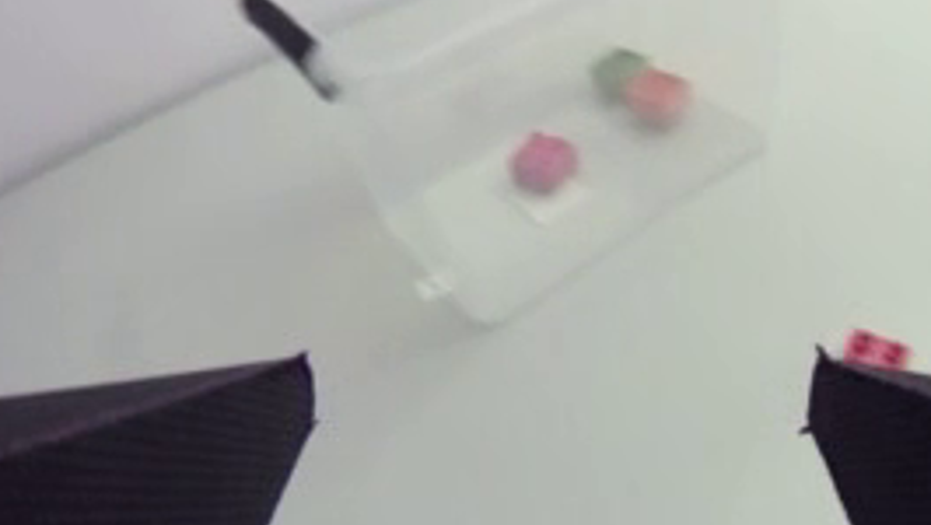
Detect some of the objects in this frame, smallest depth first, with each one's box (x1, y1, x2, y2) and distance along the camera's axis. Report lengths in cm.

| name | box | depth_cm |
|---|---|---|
| small red block | [844, 329, 910, 371] | 36.0 |
| pink ball | [511, 133, 578, 196] | 39.2 |
| pink ball | [623, 70, 693, 130] | 41.5 |

